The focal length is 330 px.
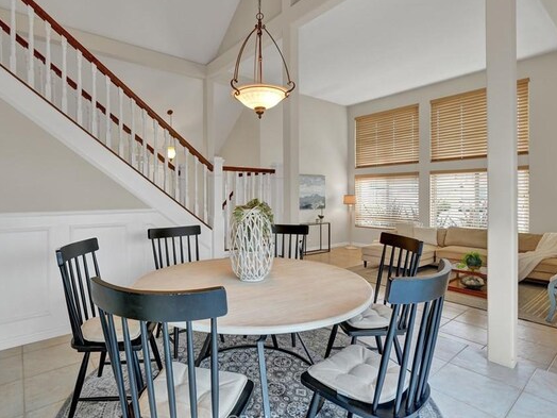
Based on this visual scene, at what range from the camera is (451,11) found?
418 cm

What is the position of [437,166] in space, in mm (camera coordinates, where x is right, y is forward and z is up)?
(3244, 6807, 874)

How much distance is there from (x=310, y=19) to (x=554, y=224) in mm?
4918

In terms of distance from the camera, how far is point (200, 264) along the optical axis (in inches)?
90.6

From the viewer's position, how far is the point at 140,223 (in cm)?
321

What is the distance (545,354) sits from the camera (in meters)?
2.61

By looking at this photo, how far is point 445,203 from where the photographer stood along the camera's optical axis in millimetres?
6737

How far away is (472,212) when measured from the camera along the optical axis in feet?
20.8

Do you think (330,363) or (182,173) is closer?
(330,363)

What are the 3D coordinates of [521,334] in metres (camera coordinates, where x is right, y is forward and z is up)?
(2.15, 3.00, -1.11)

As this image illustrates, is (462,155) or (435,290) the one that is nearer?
(435,290)

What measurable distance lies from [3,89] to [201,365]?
2.63 metres

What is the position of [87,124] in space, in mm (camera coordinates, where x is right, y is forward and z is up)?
(-2629, 4435, 1156)

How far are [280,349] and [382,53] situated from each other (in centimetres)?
494

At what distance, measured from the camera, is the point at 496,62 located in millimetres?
2407

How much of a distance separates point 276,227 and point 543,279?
4012 millimetres

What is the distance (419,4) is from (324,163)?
4127mm

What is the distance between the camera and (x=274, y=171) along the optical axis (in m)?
4.36

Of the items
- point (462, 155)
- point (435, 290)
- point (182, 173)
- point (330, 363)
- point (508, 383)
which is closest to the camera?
point (435, 290)

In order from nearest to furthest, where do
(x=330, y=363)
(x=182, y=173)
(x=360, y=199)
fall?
(x=330, y=363), (x=182, y=173), (x=360, y=199)

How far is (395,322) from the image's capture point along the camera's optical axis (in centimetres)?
117

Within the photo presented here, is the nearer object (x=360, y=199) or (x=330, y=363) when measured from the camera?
(x=330, y=363)

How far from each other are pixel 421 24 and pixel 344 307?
4584 mm
